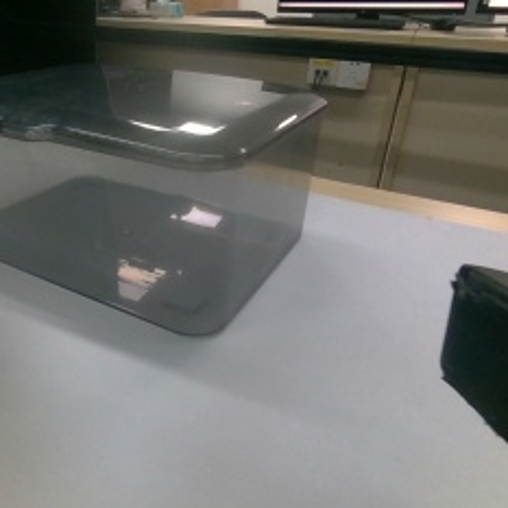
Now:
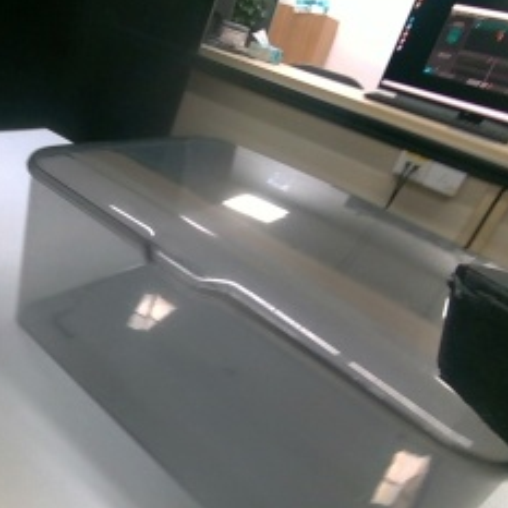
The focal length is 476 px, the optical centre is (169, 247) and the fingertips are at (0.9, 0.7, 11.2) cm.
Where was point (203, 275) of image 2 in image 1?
[32, 127]
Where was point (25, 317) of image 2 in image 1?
out of view
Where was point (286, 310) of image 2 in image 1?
[90, 129]
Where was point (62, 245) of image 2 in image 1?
out of view
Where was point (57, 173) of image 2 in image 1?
out of view
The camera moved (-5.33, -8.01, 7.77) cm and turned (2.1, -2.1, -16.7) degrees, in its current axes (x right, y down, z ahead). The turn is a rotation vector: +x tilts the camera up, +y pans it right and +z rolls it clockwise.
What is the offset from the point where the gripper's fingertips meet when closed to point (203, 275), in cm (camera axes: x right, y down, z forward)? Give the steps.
In image 1: (32, 127)
Lens distortion: small
Corrected for the turn = (32, 127) rotated by (-2.1, 2.1, 16.7) degrees = (89, 115)
Shift in y = 115 - 275 = -160 px
Pixels from centre = 115 - 247 = -132 px
Depth = (focal length * move down - pixels from centre * move ahead) / shift = (476 * (-8.01) - (-132) * 7.77) / (-160) = (-3812.76 - (-1025.64)) / (-160) = -2787.12 / (-160) = 17.4 cm
Right of the camera = (x - centre x) * depth / focal length = (203 - 169) * 17.4 / 476 = 1.2 cm
Down from the camera = (y - centre y) * depth / focal length = (275 - 247) * 17.4 / 476 = 1.0 cm
From the fingertips = (right, down, depth) - fingertips = (1.2, 1.0, 17.4) - (0.9, 0.7, 11.2) = (0.3, 0.3, 6.2) cm
Between the fingers? no
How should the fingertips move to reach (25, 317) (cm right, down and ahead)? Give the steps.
In image 1: out of view, so can't triangulate
Depth ~ 26.7 cm
Right of the camera = (x - centre x) * depth / focal length = (25 - 169) * 26.7 / 476 = -8.1 cm
Down from the camera = (y - centre y) * depth / focal length = (317 - 247) * 26.7 / 476 = 3.9 cm
From the fingertips = (right, down, depth) - fingertips = (-8.1, 3.9, 26.7) - (0.9, 0.7, 11.2) = (-9.0, 3.2, 15.5) cm
Between the fingers? no
